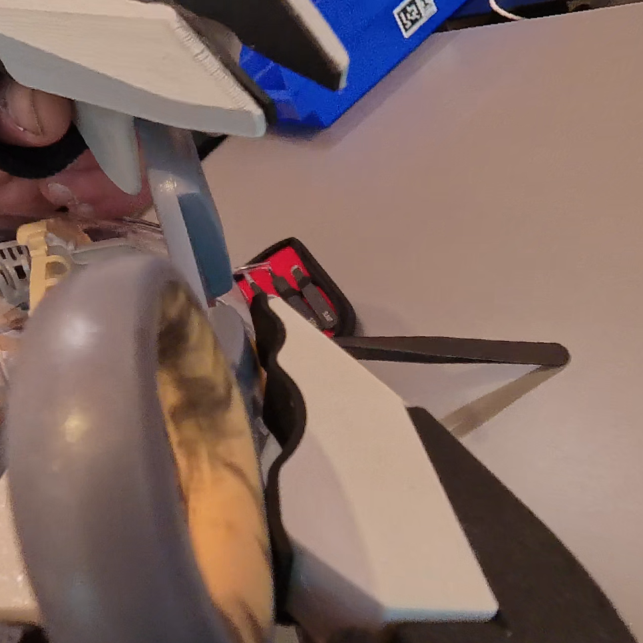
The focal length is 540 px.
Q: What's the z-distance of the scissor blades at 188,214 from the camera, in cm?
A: 11.7cm
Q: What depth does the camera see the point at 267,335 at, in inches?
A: 4.9in
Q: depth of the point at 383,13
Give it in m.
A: 0.569m
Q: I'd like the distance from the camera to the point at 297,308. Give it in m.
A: 0.364m
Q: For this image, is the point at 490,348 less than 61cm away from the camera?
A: yep
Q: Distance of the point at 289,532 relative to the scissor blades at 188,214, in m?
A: 0.074m
